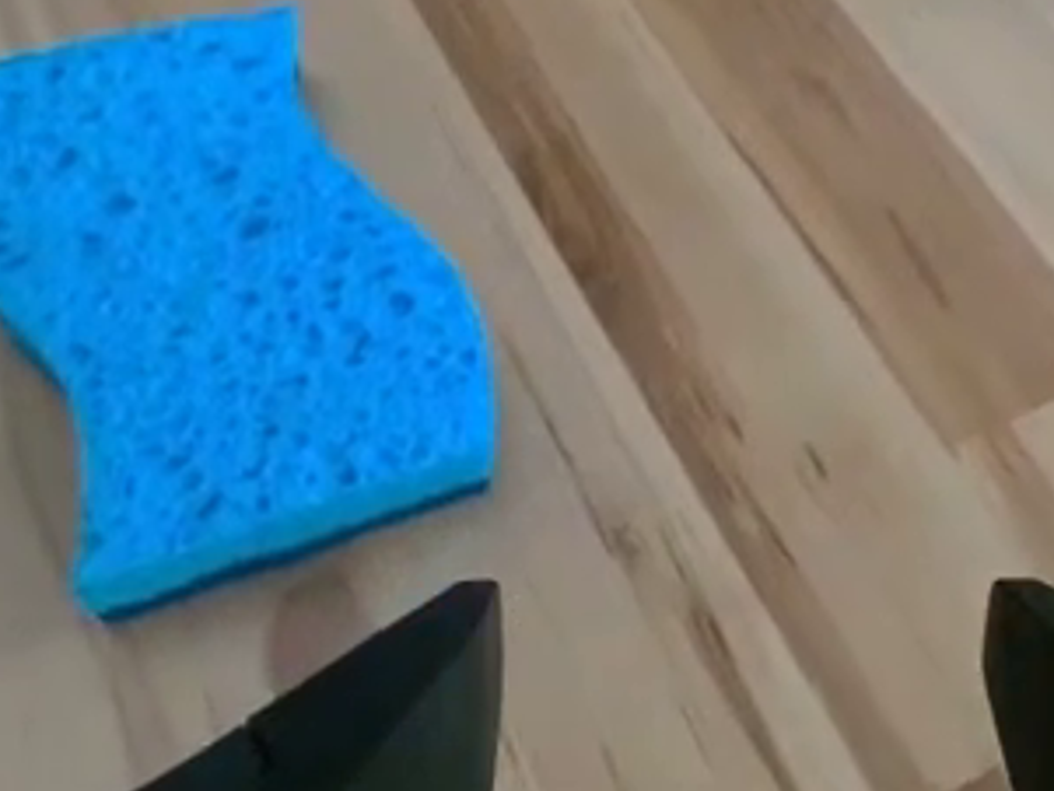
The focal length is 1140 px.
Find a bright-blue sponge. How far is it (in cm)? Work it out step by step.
Position in the image: (239, 309)
Edge pixels: (34, 353), (393, 214)
Apparent span = sqrt((393 - 34)^2 + (353 - 214)^2) = 385 px
Physical span: about 6.0 cm
Distance = focal length * physical span / apparent span = 1140 * 6.0 / 385 = 17.8 cm
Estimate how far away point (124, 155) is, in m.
0.194
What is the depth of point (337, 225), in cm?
19.3
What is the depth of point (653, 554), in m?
0.187
